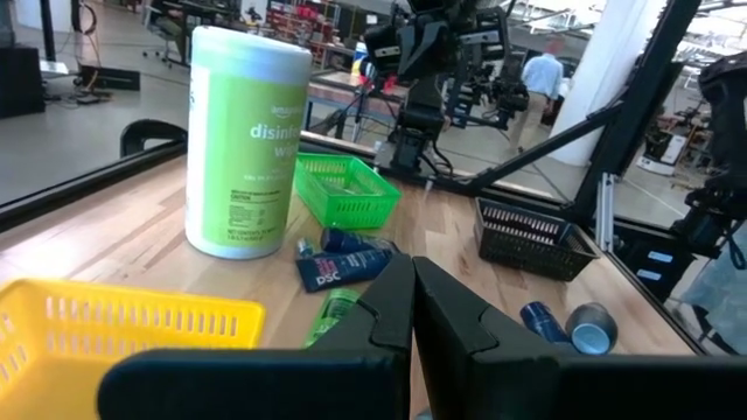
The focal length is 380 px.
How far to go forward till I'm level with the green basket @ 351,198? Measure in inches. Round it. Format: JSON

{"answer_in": 15}

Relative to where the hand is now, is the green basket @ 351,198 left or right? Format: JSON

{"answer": "left"}

